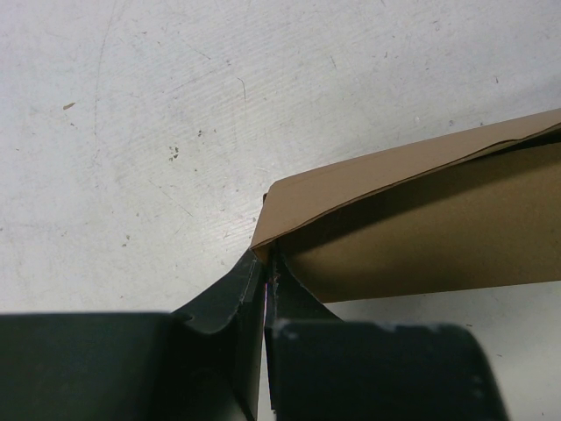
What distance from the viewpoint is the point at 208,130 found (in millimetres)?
261

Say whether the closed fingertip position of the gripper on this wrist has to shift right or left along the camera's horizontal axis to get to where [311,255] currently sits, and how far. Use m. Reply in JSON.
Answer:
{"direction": "right", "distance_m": 0.019}

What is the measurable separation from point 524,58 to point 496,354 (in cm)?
18.6

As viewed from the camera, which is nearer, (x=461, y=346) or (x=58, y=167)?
(x=461, y=346)

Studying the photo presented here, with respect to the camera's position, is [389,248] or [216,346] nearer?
[216,346]

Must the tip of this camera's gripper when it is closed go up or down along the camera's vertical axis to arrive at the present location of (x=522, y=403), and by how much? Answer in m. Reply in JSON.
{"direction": "down", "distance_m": 0.096}

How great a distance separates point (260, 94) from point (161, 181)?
101mm

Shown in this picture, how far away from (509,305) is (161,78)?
0.964 feet

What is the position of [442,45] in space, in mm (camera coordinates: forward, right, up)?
(227, 109, 113)

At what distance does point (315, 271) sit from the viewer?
15.0 cm

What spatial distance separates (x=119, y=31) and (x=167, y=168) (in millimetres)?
129

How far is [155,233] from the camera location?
26.6 cm

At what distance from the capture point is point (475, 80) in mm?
221

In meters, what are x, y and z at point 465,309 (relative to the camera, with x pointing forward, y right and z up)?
(0.215, 0.117, -0.059)

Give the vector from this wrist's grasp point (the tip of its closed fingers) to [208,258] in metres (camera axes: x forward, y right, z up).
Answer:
(0.105, -0.047, -0.015)

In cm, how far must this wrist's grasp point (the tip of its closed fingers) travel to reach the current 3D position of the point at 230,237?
10.7

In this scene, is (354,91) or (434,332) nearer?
(434,332)

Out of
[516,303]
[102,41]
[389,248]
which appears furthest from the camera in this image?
[102,41]

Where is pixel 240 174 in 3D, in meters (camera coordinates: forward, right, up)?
(0.253, -0.028, 0.029)

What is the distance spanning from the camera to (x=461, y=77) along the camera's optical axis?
22.3 centimetres

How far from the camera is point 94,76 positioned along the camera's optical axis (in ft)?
0.946

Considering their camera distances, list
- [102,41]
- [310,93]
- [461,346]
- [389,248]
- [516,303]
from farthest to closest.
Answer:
1. [102,41]
2. [310,93]
3. [516,303]
4. [389,248]
5. [461,346]

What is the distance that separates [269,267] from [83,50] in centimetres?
28.9

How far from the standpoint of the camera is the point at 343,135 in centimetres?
23.8

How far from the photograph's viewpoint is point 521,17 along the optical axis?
21.8 cm

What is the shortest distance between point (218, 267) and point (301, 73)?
0.153 m

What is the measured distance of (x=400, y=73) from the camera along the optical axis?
0.762 ft
